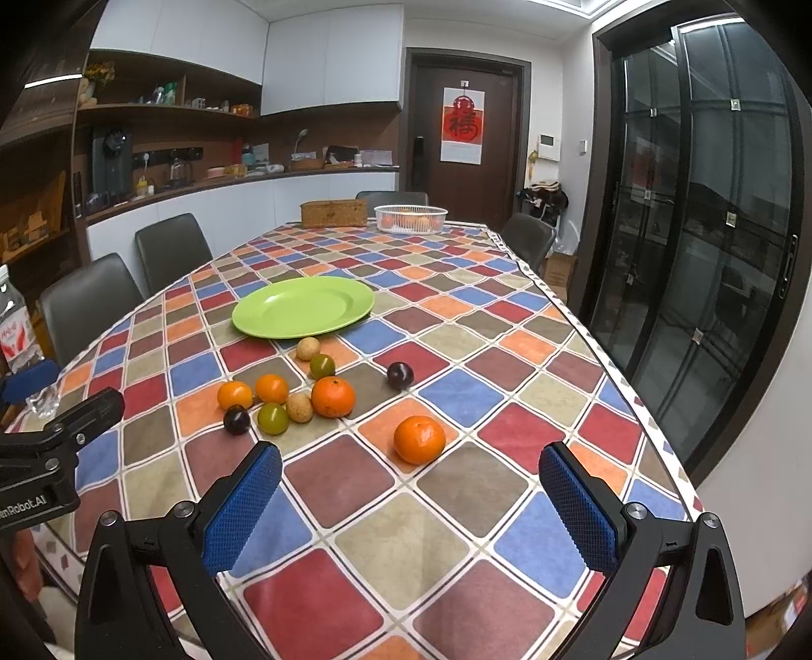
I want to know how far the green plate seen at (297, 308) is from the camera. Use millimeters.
459 mm
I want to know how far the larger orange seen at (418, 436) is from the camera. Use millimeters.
226 mm
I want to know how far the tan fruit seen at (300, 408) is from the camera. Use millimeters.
257 mm
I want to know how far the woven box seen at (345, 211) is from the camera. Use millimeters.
1065 mm
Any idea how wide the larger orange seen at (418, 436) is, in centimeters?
3.8 cm
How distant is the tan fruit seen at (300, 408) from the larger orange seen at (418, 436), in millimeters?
108 mm
